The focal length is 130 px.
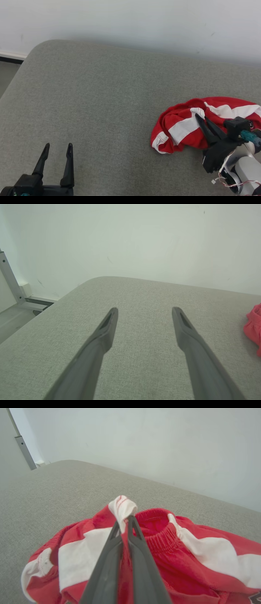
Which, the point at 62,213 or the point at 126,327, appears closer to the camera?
the point at 126,327

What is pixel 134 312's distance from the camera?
30.9 cm

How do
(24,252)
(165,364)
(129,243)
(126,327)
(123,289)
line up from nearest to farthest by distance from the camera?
1. (165,364)
2. (126,327)
3. (123,289)
4. (129,243)
5. (24,252)

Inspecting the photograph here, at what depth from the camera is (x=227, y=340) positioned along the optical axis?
9.08 inches

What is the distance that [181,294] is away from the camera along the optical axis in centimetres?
38.5

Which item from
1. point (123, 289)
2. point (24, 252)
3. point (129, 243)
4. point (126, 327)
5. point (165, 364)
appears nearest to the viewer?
point (165, 364)

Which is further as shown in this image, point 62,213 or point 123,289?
point 62,213

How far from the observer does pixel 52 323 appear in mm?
303

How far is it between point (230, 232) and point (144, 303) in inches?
18.75

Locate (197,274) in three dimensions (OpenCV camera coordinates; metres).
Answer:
(0.308, -0.125, 0.594)

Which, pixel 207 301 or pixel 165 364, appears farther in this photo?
pixel 207 301

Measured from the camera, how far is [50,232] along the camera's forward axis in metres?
0.694

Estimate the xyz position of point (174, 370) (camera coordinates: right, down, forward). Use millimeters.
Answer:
(69, 107, 196)

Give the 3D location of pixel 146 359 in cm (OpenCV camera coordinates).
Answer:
(2.7, 9.5, 21.3)

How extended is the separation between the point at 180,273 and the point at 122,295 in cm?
36.0

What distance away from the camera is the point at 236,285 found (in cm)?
56.6

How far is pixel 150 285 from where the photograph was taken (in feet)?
1.456

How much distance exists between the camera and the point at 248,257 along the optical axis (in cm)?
50.5

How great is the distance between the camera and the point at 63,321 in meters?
0.306

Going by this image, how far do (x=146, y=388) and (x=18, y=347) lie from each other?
0.800ft

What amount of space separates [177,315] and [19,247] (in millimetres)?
991

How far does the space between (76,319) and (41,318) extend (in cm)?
8.8

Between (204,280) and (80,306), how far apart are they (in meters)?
0.543
